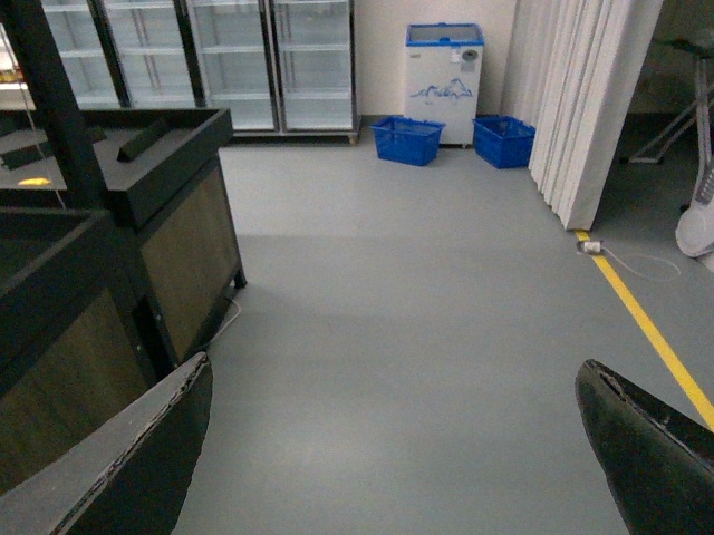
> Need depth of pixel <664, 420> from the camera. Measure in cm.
It's about 7.6 centimeters away.
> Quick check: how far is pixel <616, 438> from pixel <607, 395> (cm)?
That's roughly 0.8 centimeters.
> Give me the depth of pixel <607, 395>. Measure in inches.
Pixel <607, 395> sits about 3.5 inches away.
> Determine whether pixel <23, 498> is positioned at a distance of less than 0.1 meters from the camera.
Yes
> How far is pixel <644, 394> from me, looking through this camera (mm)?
It's 84 millimeters away.
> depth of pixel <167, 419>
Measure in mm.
It's 79 millimeters away.
